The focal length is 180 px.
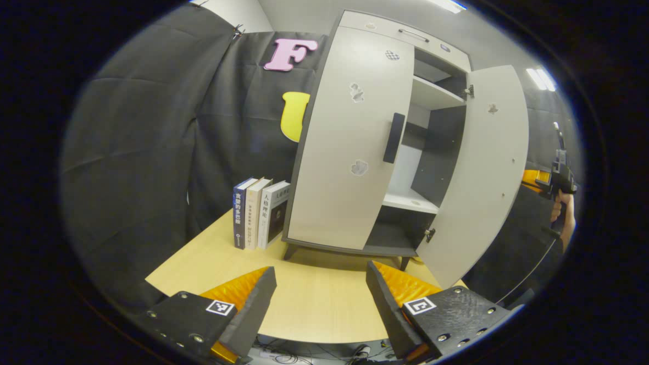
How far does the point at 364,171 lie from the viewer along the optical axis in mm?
423

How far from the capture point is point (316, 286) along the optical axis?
0.459 m

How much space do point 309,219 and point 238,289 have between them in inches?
14.54

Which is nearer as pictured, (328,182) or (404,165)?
(328,182)

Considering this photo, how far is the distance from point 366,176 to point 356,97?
0.726 ft

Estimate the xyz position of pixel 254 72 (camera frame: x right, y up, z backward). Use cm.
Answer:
(-38.5, 69.9, -74.2)

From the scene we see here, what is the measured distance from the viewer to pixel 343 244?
1.621 feet

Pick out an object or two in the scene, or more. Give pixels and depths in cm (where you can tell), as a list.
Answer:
- shoe cabinet (353, 30)
- table (321, 304): 38.5 cm

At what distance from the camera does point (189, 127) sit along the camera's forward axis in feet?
2.342

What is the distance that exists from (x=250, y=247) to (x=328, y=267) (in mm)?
298

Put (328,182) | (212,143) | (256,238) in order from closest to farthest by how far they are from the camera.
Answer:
(328,182) < (256,238) < (212,143)

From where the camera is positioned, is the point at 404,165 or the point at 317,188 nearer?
the point at 317,188

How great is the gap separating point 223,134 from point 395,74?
0.880 meters

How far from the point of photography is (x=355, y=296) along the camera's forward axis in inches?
17.26

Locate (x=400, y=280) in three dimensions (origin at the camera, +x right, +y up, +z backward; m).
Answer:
(0.058, -0.084, -0.105)

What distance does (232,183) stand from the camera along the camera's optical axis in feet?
3.000

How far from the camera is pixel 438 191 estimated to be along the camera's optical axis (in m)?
0.564

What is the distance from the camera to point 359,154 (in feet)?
1.340
